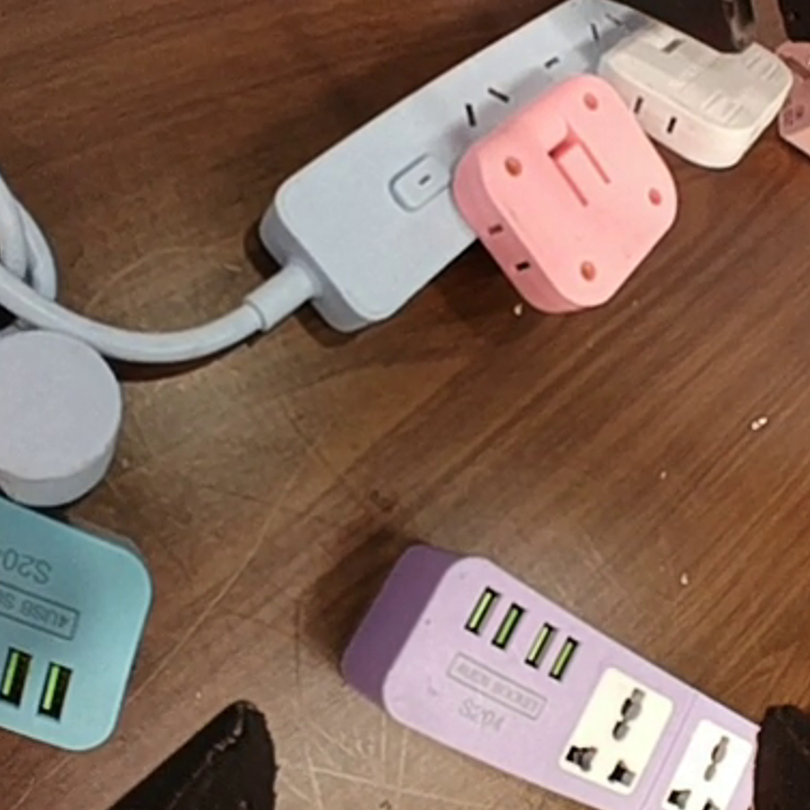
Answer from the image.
Scrolling through this picture from its upper end, which of the light blue power strip or the white plug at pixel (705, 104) do you come across first?
The white plug.
Which fits the blank to make this false, closer to or farther from: 'the light blue power strip is ___ the camera than the white plug'?
Farther from.
With y growing downward, would a filter keeping objects whose y is smaller than the y of the light blue power strip keep the pink adapter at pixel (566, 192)?
Yes.
Suppose this photo were printed on window glass so it reads correctly from indoors. Seen from outdoors, is the pink adapter to the left or right of the white plug?
Right.
If the light blue power strip and the white plug were slid sideways until both sat on one line of sight from the camera, which would be hidden behind the other, the light blue power strip or the white plug?
The white plug.
Suppose the photo fades out column by column, beginning on the left. Is the pink adapter gone before the middle of the picture?
No.
